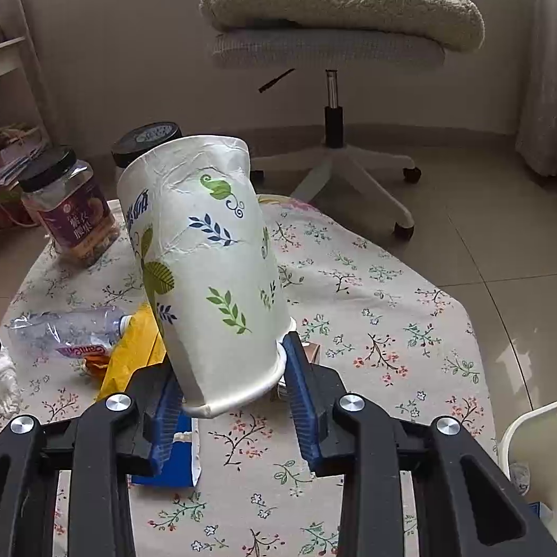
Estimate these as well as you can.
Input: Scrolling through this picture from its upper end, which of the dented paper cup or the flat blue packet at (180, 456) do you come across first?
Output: the dented paper cup
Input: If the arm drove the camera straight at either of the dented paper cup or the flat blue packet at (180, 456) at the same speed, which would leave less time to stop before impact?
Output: the dented paper cup
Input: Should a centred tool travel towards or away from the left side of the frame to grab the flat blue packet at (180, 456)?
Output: towards
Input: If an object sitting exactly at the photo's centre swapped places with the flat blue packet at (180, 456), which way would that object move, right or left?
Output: left
